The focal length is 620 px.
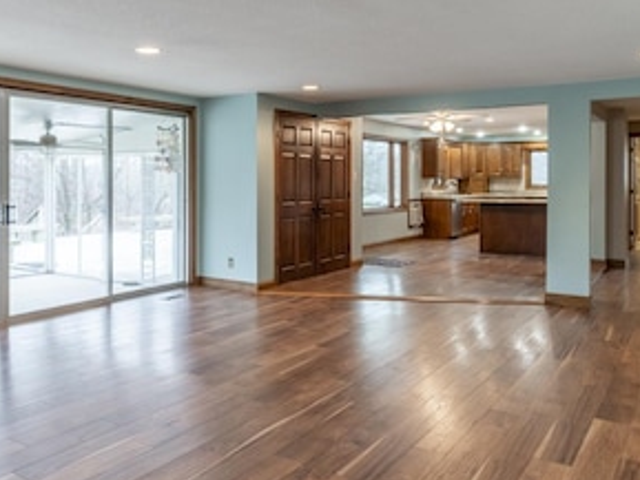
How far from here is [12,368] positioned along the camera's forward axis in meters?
4.21

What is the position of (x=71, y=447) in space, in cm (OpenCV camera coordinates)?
(-124, 102, 302)

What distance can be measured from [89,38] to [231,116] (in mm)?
3189

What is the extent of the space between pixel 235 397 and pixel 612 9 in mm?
3231

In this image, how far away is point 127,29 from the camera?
3.94 metres

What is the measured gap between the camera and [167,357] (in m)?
4.60

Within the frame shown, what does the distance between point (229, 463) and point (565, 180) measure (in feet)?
17.1

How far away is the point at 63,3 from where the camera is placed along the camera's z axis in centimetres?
331

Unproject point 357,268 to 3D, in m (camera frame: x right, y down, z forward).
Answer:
(0.49, 0.39, 9.42)

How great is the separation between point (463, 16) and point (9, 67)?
12.7 feet

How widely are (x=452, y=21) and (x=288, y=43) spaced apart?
47.4 inches

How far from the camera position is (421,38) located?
14.7 ft

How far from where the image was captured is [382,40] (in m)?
4.54

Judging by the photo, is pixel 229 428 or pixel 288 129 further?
pixel 288 129

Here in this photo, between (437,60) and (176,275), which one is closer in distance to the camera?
(437,60)

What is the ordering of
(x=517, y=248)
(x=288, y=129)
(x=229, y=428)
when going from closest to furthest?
1. (x=229, y=428)
2. (x=288, y=129)
3. (x=517, y=248)

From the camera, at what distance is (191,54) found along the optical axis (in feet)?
15.8

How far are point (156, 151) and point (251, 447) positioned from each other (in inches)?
191

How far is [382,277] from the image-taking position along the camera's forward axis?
8.65m

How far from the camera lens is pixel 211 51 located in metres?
4.76

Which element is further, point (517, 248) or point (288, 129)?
point (517, 248)

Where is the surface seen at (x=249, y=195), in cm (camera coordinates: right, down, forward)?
(-88, -55, 729)

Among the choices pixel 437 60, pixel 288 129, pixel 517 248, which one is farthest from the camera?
pixel 517 248
